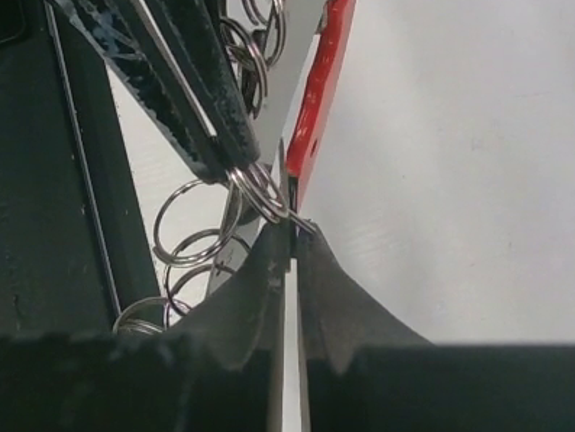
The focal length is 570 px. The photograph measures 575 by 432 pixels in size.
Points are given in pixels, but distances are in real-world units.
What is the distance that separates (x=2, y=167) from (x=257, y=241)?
334 millimetres

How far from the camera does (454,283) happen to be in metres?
0.35

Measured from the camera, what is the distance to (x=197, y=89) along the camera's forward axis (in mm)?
96

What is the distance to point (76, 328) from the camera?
37.9 centimetres

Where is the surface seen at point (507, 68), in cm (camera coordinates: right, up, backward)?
(14.7, 9.8, -36.6)

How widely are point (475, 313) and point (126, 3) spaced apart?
1.033 ft

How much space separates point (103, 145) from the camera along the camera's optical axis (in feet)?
1.30

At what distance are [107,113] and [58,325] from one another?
0.15 m

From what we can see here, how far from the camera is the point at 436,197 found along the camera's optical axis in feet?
1.19

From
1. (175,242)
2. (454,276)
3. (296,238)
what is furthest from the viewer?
(175,242)

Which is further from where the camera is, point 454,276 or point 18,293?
point 18,293

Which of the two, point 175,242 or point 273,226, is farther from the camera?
point 175,242

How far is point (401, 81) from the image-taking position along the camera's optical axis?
37.5 cm

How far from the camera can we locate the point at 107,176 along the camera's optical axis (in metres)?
0.39

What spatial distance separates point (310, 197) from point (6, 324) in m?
0.22

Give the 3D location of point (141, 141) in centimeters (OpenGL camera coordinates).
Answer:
(-10.2, 5.2, -39.3)

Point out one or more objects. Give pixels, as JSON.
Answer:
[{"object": "curved red tag", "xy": [322, 84]}]

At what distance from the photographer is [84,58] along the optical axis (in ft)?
1.34
